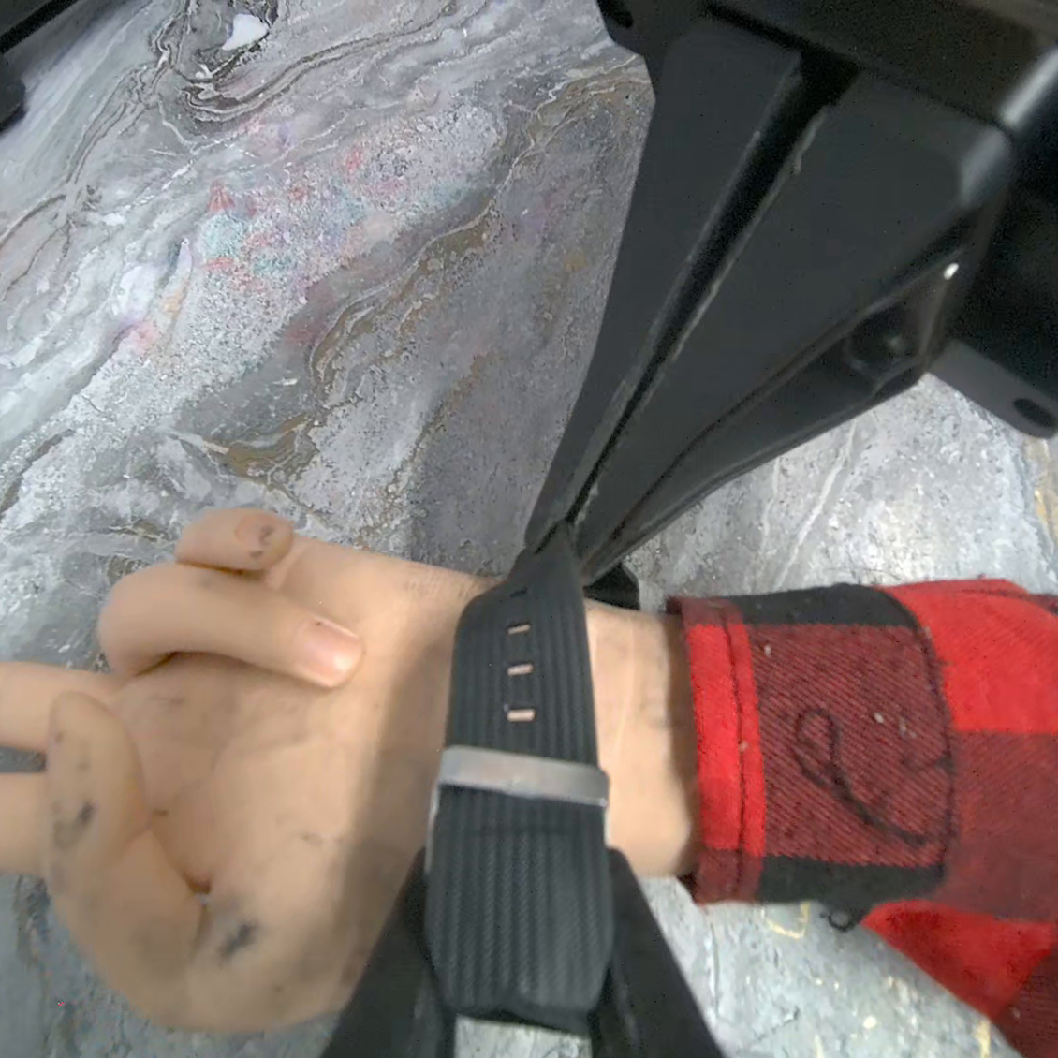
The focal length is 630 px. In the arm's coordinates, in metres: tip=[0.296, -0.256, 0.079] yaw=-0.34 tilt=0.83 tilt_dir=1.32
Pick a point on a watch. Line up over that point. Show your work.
Watch: at (519, 702)
Spot straight below the gripper: (528, 887)
Offset right in the picture ≈ 0.000 m
Offset up in the picture ≈ 0.023 m
Picture right, in the arm's axes = (cos(yaw), sin(yaw)) = (cos(-0.34), sin(-0.34)) = (0.943, -0.333)
Picture up, in the arm's axes = (-sin(yaw), cos(yaw)) = (0.333, 0.943)
Move = offset right × picture right + offset up × picture up = 0.000 × (0.943, -0.333) + 0.023 × (0.333, 0.943) = (0.008, 0.022) m
Goal = tip + move = (0.296, -0.256) + (0.008, 0.022) = (0.304, -0.234) m
Length of the move = √(0.008² + 0.022²) = 0.023 m
Lined up already (within 0.02 m)? 0.023 ≥ 0.02, so no
